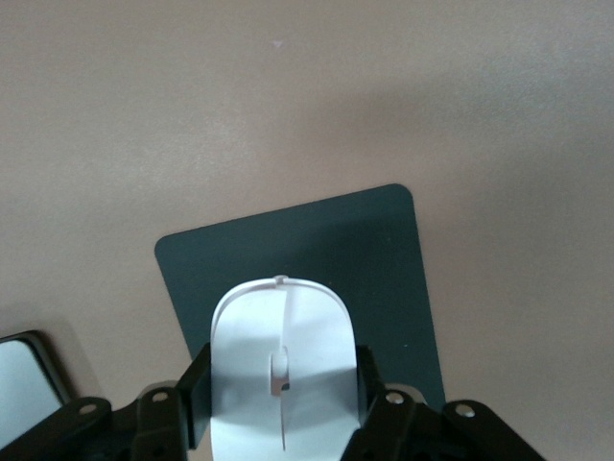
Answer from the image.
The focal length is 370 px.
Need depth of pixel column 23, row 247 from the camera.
0.238m.
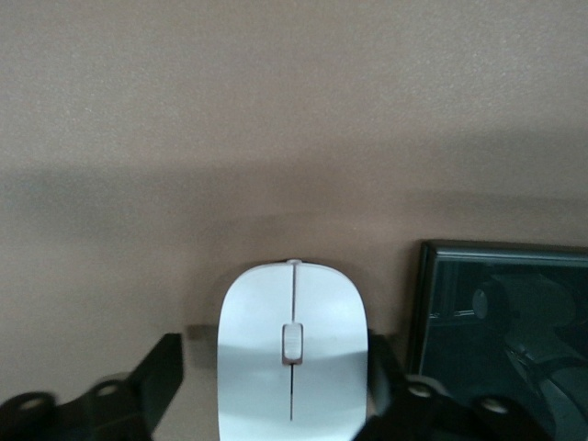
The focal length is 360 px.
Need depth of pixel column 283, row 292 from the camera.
0.127m.
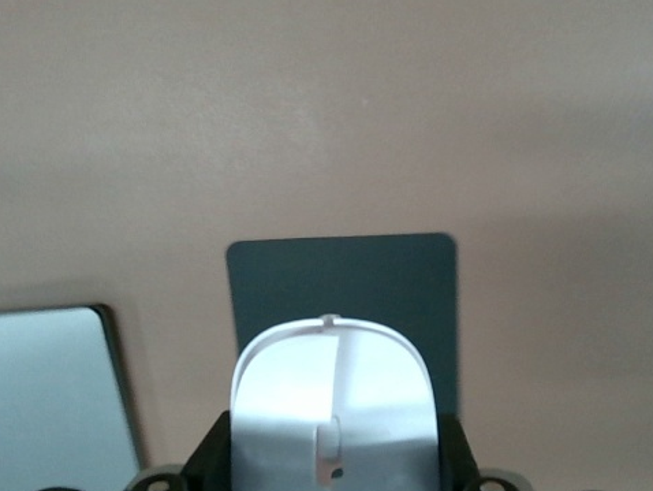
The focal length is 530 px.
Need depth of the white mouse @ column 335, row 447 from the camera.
0.132m.
